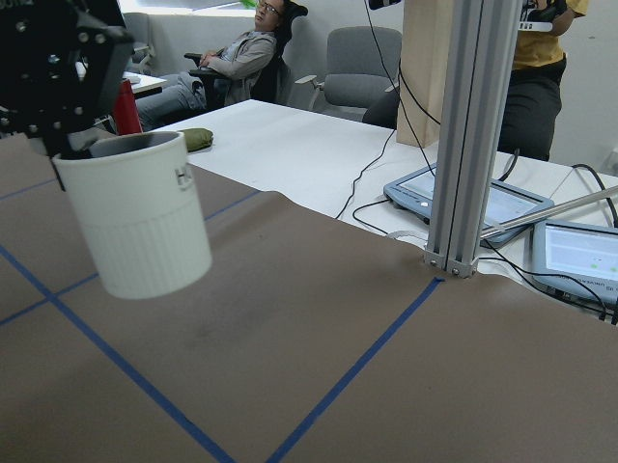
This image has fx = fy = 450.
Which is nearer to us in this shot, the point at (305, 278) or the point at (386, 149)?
the point at (305, 278)
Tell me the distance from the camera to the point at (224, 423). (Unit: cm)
approximately 43.9cm
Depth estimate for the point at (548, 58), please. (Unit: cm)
approximately 142.9cm
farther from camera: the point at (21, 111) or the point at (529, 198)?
the point at (529, 198)
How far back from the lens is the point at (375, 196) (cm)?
approximately 105.0cm
